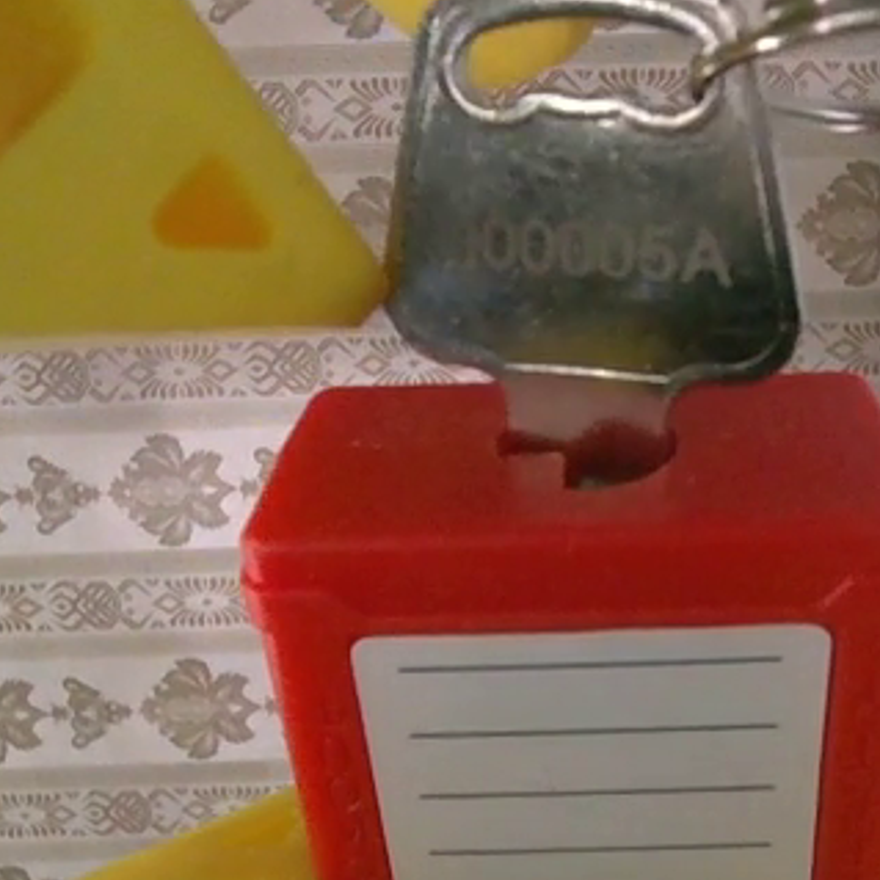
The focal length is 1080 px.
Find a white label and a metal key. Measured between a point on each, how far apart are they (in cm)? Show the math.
White label: pixel (600, 798), depth ≈ 6.6 cm
Metal key: pixel (586, 241), depth ≈ 6.4 cm
Difference across the image ≈ 3.4 cm
Depth difference = 6.6 - 6.4 = 0.2 cm
Straight-line distance = √(difference across the image² + depth difference²) = √(3.4² + 0.2²) = 3.4 cm
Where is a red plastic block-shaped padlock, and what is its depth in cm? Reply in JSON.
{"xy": [600, 718], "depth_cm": 6.3}
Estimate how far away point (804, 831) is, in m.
0.068
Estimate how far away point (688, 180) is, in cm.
6.4
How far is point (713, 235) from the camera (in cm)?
6.5
